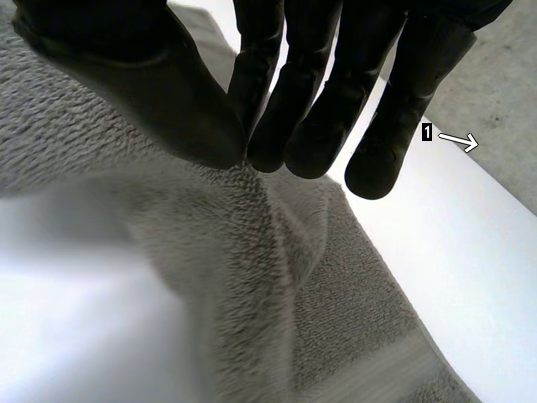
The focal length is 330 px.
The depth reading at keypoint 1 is 62.4 cm.
